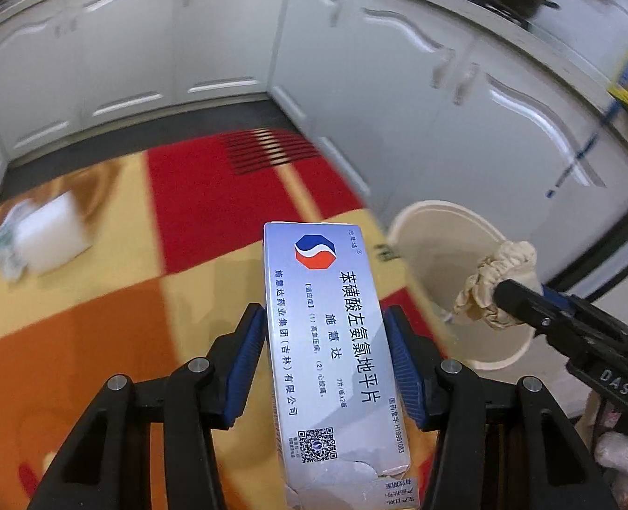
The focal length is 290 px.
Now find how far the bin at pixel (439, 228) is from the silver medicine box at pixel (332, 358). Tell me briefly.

Looks like 40.9 centimeters.

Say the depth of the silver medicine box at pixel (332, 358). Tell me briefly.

Somewhere near 9.9 centimeters.

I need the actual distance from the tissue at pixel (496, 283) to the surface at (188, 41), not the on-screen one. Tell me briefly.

Close to 128.3 centimeters.

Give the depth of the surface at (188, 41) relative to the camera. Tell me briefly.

Looks like 84.2 centimeters.

